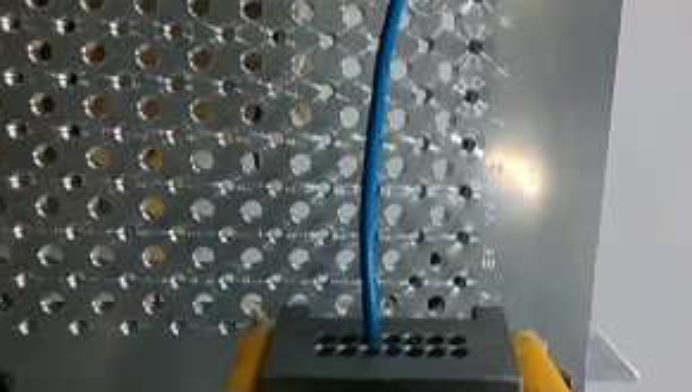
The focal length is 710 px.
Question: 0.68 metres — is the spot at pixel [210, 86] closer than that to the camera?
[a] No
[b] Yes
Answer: b

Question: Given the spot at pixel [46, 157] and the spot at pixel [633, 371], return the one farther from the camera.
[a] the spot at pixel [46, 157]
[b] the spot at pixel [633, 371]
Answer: b

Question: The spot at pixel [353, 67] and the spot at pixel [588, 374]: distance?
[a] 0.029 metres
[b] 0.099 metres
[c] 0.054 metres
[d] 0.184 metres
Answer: d

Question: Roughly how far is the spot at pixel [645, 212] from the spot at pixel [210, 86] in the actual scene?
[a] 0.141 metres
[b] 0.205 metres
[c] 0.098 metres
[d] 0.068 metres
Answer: b

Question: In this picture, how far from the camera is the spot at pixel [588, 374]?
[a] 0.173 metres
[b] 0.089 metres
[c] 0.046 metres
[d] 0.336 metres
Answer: d

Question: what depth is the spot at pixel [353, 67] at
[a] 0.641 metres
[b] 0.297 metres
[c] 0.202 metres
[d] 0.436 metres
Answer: b

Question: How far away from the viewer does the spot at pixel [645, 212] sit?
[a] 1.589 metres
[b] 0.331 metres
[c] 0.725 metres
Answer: b

